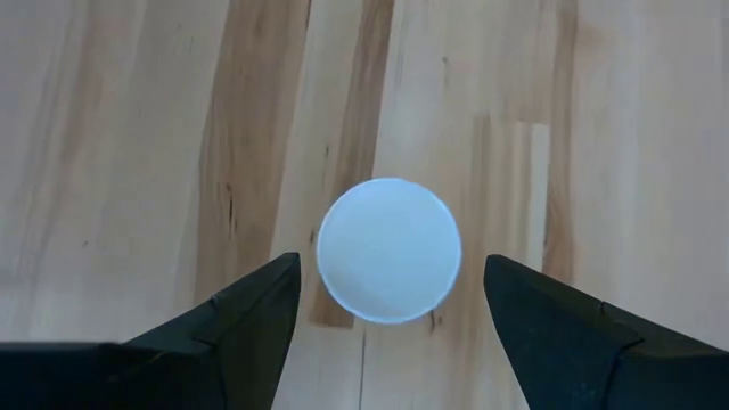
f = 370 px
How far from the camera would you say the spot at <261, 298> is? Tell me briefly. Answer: About 7.5 cm.
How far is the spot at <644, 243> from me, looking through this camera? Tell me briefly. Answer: The depth is 18.0 cm.
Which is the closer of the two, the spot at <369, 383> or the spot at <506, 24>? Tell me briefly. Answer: The spot at <369, 383>.
